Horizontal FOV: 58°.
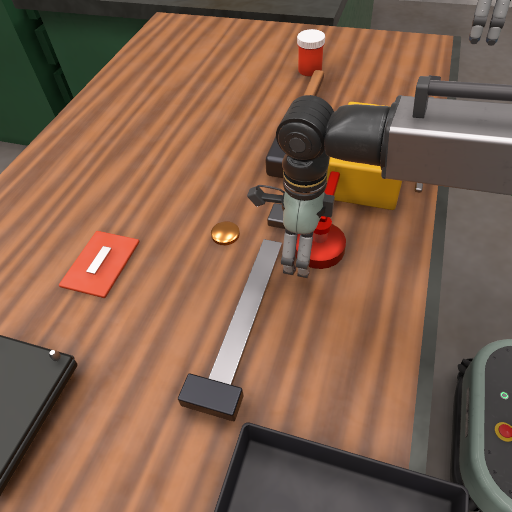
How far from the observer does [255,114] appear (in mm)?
1073

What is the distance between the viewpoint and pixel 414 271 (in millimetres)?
764

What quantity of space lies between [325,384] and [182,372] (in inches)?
8.13

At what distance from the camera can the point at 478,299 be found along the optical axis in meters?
1.709

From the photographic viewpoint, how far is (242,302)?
73.4cm

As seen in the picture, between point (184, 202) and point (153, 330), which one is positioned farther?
point (184, 202)

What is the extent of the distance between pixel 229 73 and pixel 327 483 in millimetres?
990

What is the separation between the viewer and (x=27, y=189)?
95.4cm

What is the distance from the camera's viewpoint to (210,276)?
78.3cm

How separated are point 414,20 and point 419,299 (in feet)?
9.865

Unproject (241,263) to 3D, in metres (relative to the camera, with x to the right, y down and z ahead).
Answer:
(-0.025, 0.013, 0.797)

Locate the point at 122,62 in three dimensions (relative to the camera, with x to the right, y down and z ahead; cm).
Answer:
(-36.5, -52.8, 126.5)

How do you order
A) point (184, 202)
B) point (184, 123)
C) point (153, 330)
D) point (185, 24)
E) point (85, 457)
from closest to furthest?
1. point (85, 457)
2. point (153, 330)
3. point (184, 202)
4. point (184, 123)
5. point (185, 24)

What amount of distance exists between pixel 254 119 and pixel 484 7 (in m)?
0.534

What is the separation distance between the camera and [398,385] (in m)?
0.643

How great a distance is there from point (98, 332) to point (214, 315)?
0.602 ft

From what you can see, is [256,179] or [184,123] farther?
[184,123]

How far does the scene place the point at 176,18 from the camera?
4.649 ft

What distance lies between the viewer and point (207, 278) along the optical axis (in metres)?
0.781

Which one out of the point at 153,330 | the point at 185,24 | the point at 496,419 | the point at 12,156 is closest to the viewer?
the point at 153,330

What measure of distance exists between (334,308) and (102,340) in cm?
36.4

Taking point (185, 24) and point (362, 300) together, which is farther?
point (185, 24)

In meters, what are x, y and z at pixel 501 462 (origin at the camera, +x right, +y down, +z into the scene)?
(0.591, 0.497, 1.116)
